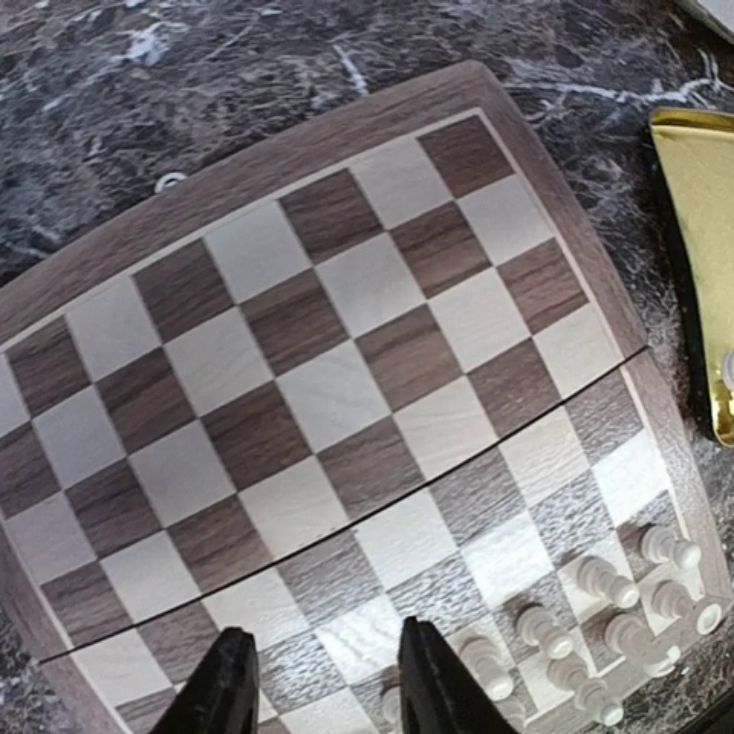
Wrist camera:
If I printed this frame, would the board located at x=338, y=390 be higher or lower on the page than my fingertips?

In the frame, the board located at x=338, y=390 appears higher than the fingertips.

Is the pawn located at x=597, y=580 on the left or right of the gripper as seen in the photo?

Should be right.

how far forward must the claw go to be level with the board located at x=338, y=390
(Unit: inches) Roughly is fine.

4 in from the fingertips.

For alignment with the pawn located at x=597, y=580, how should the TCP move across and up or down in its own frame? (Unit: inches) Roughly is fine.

The gripper should go 4 in to the right and 2 in down.

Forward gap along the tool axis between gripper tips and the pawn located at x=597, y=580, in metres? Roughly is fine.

0.06 m.

